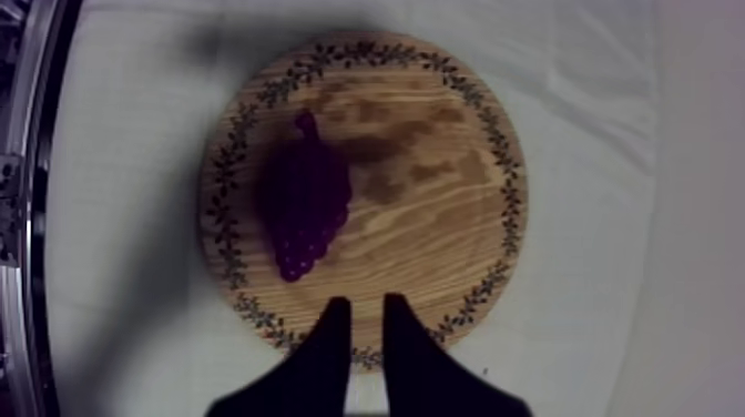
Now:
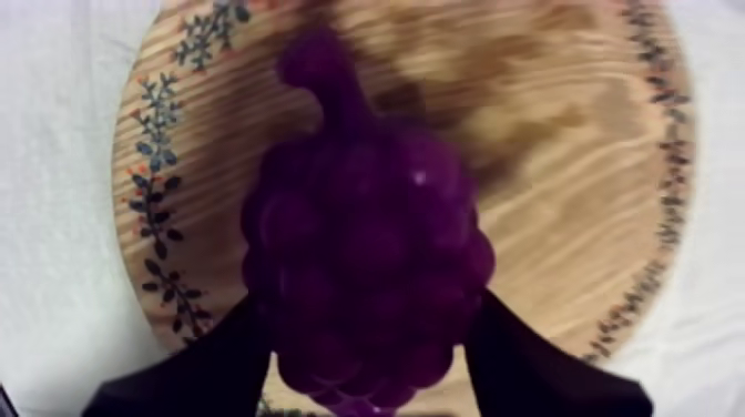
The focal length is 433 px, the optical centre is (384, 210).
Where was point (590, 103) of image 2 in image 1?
[457, 161]
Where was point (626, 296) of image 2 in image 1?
[483, 281]
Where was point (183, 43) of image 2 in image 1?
[265, 92]
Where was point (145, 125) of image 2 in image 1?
[235, 125]
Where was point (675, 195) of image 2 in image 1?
[511, 221]
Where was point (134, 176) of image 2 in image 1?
[222, 149]
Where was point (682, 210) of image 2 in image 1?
[516, 231]
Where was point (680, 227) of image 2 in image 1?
[516, 242]
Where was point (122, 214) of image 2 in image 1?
[208, 166]
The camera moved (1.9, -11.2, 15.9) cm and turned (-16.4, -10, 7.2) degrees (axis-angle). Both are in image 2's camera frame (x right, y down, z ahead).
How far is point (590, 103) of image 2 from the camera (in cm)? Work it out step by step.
In image 1: (457, 161)
Lens distortion: too large to triangulate
Depth by eye ≈ 18.5 cm
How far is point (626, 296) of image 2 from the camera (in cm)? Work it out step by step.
In image 1: (483, 281)
Lens distortion: too large to triangulate
Depth by eye ≈ 22.3 cm
